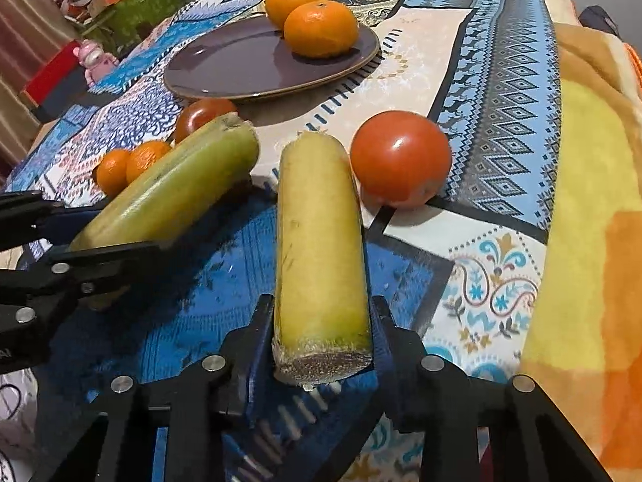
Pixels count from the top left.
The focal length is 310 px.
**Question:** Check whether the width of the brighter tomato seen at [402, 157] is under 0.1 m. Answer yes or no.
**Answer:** yes

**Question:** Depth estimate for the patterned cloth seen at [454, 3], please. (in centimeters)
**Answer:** 26.3 cm

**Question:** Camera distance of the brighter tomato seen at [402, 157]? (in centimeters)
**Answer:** 12.1 cm

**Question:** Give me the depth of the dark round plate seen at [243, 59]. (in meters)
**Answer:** 0.258 m

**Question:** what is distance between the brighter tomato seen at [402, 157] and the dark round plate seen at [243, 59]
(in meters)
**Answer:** 0.219 m

